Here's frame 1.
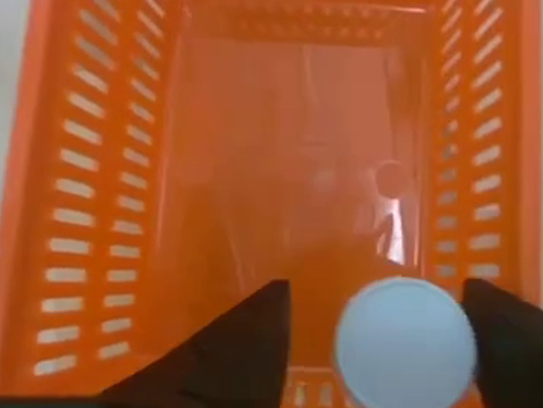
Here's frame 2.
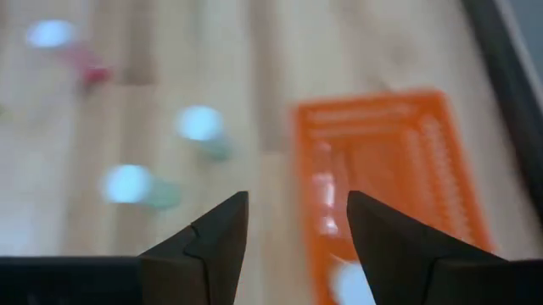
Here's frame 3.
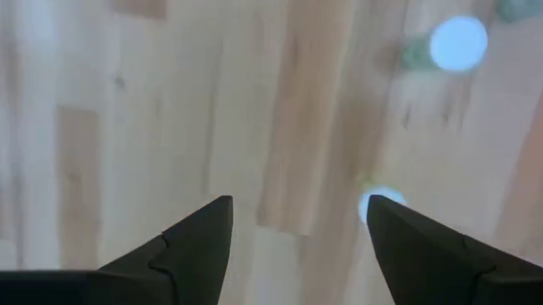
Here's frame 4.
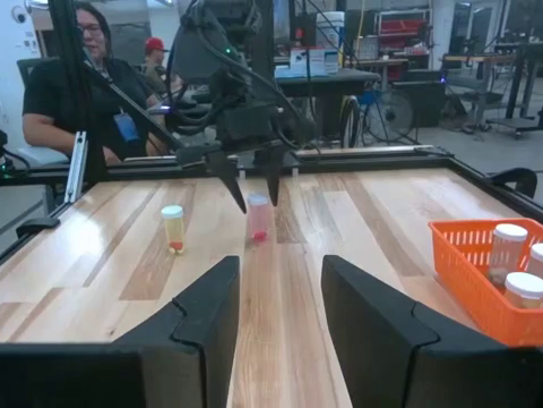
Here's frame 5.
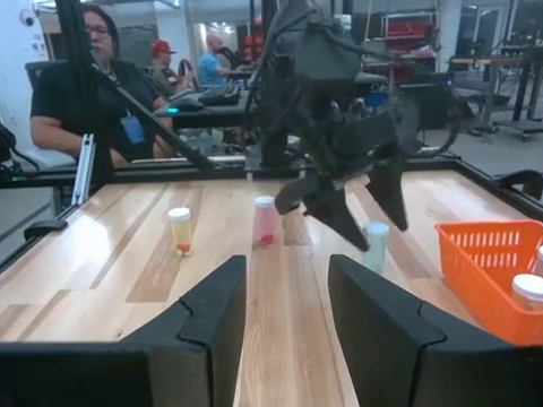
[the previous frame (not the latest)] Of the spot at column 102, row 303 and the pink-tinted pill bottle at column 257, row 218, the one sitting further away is the pink-tinted pill bottle at column 257, row 218.
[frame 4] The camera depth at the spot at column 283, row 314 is 36.5 cm.
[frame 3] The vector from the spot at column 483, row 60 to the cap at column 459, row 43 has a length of 7.4 cm.
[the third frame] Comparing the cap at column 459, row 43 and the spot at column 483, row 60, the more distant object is the spot at column 483, row 60.
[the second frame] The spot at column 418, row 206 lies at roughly 22.5 cm from the camera.
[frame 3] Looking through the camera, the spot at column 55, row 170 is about 26.6 cm away.
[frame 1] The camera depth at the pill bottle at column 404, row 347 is 7.4 cm.
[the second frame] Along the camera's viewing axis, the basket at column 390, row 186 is 23.2 cm out.
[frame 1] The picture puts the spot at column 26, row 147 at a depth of 10.8 cm.
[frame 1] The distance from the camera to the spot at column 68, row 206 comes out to 12.2 cm.
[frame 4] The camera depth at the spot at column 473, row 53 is 360.9 cm.
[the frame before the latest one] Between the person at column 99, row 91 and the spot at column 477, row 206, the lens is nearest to the spot at column 477, row 206.
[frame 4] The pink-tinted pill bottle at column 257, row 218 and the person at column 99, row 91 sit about 44.8 cm from each other.
